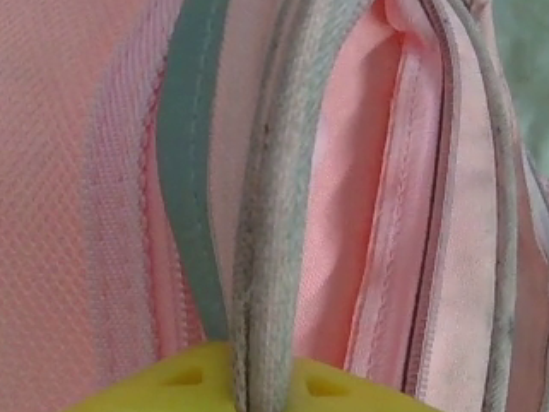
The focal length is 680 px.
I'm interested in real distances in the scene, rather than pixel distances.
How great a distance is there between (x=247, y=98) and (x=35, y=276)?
0.312 feet

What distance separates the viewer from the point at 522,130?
0.347 metres

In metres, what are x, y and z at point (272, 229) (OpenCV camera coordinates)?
(0.000, 0.003, 0.082)

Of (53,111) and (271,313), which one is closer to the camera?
(271,313)

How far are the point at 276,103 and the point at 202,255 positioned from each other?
27 mm

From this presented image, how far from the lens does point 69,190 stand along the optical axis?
0.170 meters

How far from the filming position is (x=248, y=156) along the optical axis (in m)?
0.086

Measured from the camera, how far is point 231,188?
9.2 centimetres

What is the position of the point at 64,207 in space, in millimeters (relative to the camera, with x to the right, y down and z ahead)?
(-53, 0, 168)

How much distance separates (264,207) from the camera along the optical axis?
0.270 feet

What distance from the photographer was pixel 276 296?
0.269 feet

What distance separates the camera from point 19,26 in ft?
0.607

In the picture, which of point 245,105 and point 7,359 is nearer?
point 245,105

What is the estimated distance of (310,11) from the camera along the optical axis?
8.5 centimetres

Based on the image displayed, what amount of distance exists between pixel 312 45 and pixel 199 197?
31 millimetres

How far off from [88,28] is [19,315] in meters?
0.081

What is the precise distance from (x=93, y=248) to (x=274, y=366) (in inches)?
3.78

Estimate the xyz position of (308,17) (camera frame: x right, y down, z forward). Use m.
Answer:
(0.004, -0.024, 0.085)

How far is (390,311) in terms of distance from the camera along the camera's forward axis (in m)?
0.209

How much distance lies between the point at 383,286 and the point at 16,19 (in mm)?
135

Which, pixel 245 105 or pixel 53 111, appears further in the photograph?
pixel 53 111
